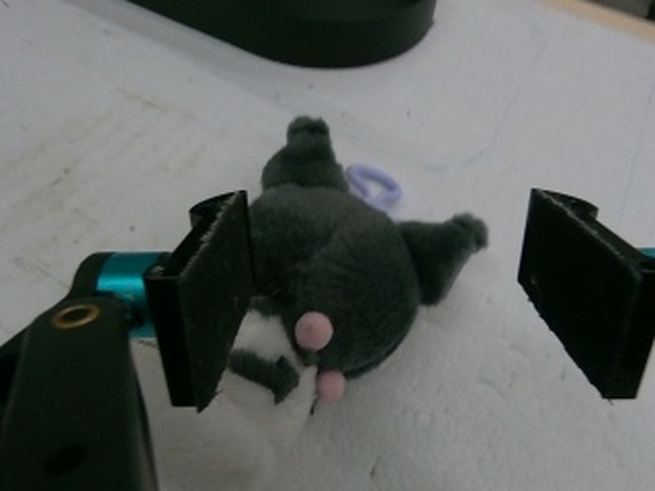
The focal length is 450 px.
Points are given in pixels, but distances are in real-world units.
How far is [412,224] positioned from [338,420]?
7.3 cm

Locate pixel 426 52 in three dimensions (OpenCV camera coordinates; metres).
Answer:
(0.062, -0.121, 0.275)

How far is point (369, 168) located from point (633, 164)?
0.466ft

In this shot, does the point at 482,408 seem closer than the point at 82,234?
Yes

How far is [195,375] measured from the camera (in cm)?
7.8

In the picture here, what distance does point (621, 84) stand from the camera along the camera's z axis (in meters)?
0.265

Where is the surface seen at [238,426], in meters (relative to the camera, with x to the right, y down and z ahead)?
(-0.021, 0.044, 0.108)

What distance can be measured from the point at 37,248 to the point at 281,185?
0.351 ft

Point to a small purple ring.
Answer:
[373, 185]

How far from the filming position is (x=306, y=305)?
12.4cm

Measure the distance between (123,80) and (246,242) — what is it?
0.629 feet

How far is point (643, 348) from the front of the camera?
0.249 feet

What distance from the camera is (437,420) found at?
0.498ft

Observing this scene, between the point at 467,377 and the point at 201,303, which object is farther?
the point at 467,377

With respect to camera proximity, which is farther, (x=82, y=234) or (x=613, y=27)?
(x=613, y=27)

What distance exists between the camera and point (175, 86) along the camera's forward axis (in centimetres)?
24.6

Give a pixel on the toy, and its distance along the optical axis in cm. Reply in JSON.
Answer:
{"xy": [346, 266], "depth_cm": 12.8}

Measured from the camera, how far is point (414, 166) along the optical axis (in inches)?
8.64

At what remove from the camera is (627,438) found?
150 mm
